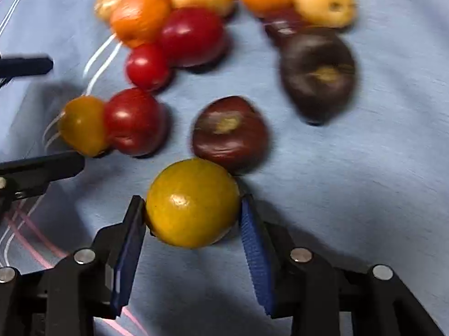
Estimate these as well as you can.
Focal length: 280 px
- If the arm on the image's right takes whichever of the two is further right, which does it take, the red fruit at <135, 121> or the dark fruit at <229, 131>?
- The dark fruit
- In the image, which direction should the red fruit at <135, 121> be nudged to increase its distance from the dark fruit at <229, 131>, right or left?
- Left
